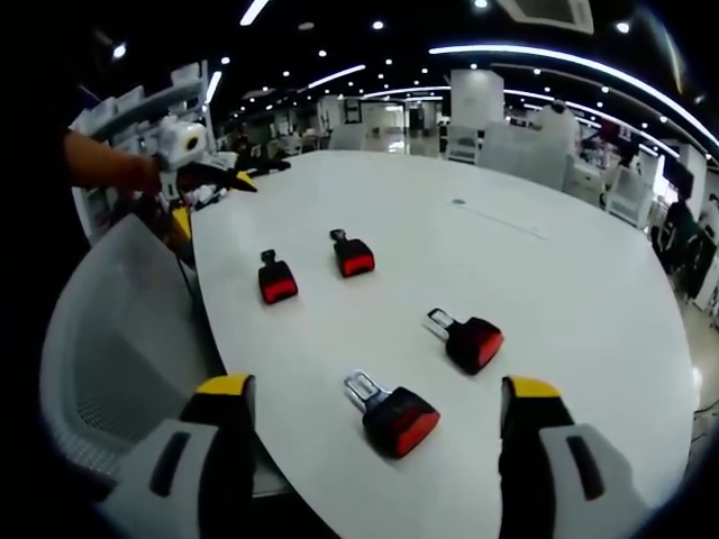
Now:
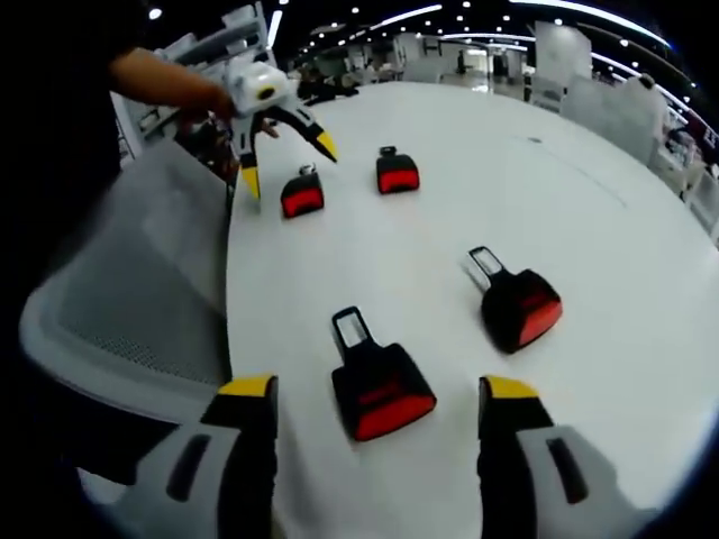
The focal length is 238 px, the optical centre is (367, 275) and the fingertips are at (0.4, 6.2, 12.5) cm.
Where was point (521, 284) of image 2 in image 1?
[471, 329]
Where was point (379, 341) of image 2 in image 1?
[385, 390]
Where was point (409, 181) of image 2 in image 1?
[367, 264]
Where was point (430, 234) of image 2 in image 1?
[393, 305]
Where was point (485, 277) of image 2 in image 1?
[443, 330]
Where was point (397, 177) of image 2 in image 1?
[356, 262]
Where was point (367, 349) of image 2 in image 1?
[380, 397]
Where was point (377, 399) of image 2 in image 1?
[405, 422]
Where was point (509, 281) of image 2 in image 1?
[461, 328]
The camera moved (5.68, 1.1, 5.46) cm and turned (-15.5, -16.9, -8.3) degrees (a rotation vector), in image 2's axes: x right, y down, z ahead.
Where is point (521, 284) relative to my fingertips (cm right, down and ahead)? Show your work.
In image 1: (471, 329)
Lens distortion: too large to triangulate
Depth by eye ≈ 13.5 cm
Right of the camera ≈ 10.3 cm
Down from the camera ≈ 0.6 cm
From the fingertips = (right, down, depth) - fingertips = (10.3, 0.6, 13.5) - (0.4, 6.2, 12.5) = (9.9, -5.6, 1.0) cm
Between the fingers? no
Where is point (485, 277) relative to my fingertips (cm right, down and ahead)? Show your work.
In image 1: (443, 330)
Lens distortion: too large to triangulate
Depth by eye ≈ 16.8 cm
Right of the camera ≈ 9.2 cm
Down from the camera ≈ 0.2 cm
From the fingertips = (right, down, depth) - fingertips = (9.2, 0.2, 16.8) - (0.4, 6.2, 12.5) = (8.8, -6.0, 4.3) cm
Between the fingers? no
